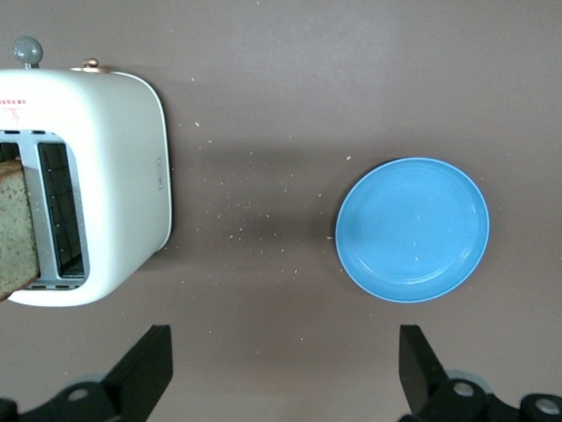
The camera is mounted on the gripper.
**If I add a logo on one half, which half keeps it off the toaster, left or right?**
right

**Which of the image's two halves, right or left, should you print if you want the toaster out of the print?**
right

